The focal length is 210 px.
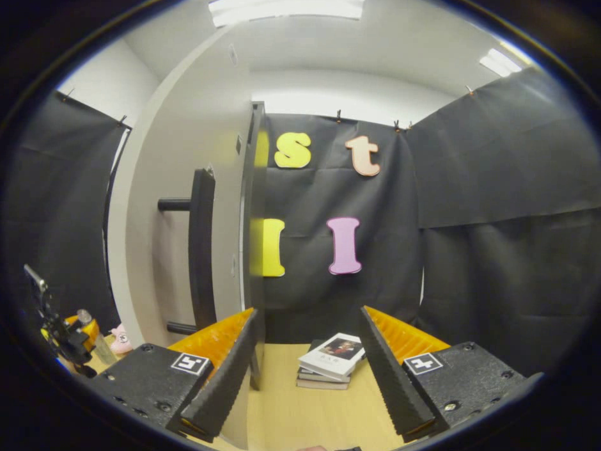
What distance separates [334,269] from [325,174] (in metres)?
0.485

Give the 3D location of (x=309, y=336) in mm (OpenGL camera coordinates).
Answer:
(37, -594, -836)

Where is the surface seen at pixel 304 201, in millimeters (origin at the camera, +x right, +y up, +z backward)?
(15, 120, -906)

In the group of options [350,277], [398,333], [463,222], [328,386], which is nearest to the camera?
[398,333]

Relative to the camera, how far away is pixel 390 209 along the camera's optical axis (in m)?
0.867

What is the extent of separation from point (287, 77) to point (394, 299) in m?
1.633

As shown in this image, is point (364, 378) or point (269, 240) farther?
point (269, 240)

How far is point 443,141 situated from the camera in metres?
0.665

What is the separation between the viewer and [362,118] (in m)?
0.950

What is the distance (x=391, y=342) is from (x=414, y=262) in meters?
0.882

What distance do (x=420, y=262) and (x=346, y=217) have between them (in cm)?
42.7

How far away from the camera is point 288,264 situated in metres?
0.870

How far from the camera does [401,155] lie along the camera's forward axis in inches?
35.01

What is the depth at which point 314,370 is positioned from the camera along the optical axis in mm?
459

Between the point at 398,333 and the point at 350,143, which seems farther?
the point at 350,143

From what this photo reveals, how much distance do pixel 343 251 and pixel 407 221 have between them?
0.344 metres

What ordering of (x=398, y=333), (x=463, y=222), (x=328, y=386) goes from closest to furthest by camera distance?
(x=398, y=333)
(x=328, y=386)
(x=463, y=222)

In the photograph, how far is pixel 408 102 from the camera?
3.128 feet

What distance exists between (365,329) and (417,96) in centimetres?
155.5

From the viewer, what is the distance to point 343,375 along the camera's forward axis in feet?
1.355

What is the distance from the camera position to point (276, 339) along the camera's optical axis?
33.18 inches

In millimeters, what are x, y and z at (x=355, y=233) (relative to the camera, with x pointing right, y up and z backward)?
(237, -37, -867)
